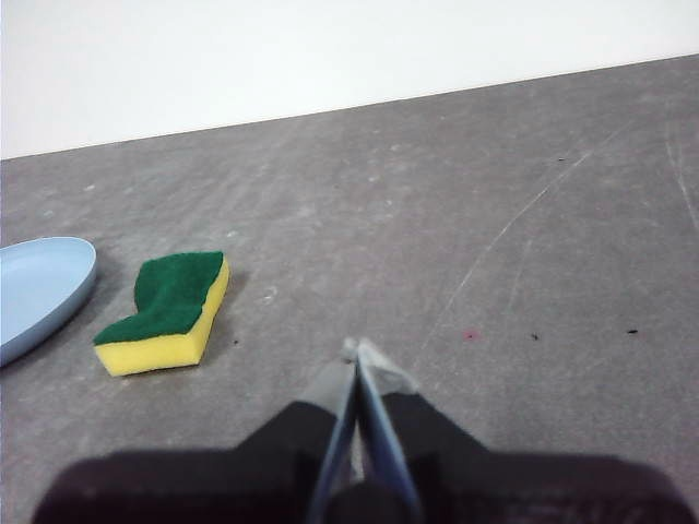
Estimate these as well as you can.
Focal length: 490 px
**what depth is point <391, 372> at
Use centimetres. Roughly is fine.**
about 11 centimetres

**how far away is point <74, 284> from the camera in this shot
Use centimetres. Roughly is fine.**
about 43 centimetres

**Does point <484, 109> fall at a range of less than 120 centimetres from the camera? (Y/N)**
Y

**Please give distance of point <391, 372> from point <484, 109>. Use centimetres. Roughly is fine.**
about 60 centimetres

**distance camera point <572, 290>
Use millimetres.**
about 320 millimetres

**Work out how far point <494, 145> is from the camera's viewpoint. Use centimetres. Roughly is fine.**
about 54 centimetres

